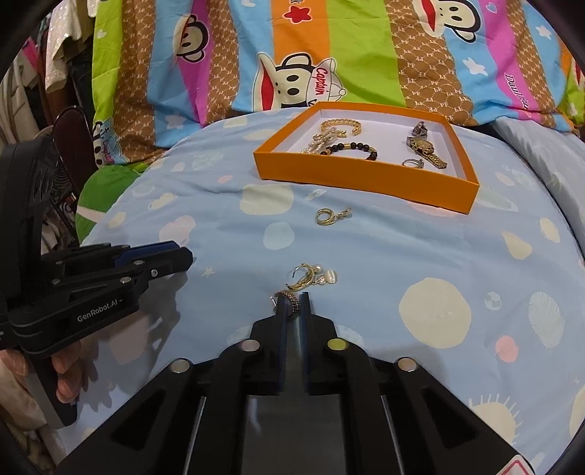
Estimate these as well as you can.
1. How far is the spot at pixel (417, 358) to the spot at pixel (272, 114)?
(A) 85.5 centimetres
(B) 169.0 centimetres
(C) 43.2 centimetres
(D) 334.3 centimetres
(C) 43.2 centimetres
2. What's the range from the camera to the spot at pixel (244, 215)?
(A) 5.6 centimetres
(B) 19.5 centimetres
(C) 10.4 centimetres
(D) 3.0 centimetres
(B) 19.5 centimetres
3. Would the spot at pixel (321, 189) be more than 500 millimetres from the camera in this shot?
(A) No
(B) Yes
(A) No
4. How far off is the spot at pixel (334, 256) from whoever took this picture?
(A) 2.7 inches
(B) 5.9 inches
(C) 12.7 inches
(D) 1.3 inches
(B) 5.9 inches
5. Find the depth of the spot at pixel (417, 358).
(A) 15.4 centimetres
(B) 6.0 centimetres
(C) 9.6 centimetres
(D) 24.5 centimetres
(C) 9.6 centimetres
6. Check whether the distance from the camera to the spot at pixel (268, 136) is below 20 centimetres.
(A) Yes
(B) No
(B) No
